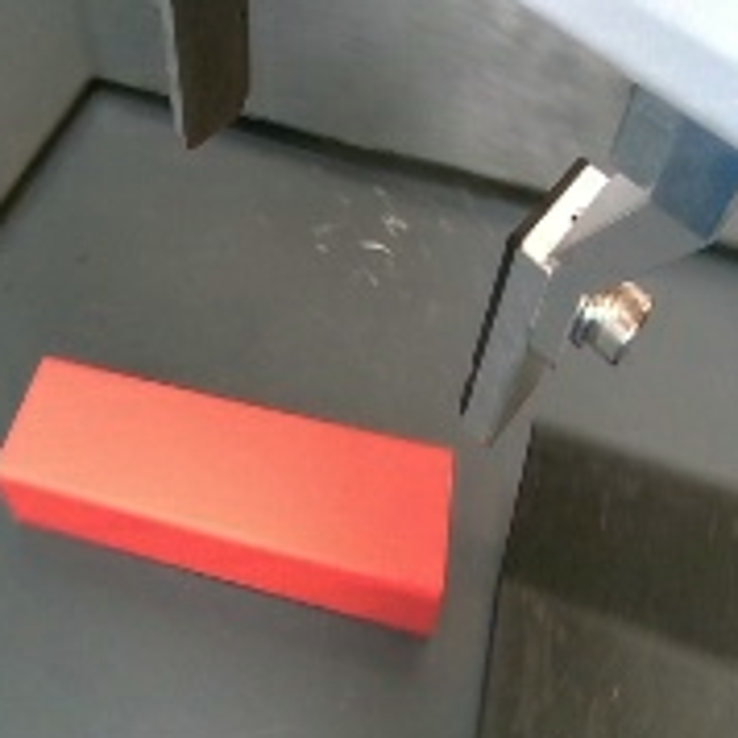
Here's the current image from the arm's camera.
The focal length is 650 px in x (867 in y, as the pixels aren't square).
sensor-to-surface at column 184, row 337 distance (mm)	270
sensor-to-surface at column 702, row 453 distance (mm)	257
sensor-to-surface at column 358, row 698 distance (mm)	205
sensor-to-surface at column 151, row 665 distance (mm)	204
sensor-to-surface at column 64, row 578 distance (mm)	216
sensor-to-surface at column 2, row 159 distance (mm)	293
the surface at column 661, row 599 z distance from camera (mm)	212
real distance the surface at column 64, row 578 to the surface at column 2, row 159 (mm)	168
